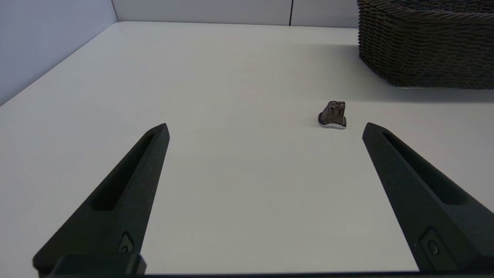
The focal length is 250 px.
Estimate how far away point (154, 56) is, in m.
0.441
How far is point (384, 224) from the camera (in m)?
0.200
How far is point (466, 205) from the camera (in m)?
0.071
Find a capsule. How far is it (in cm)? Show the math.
Position in the image: (332, 114)
Endpoints: (331, 100), (331, 127)
Apparent span = 127 - 100 = 27 px
True span: about 3.2 cm
Depth = focal length * true span / apparent span = 250 * 3.2 / 27 = 29.6 cm
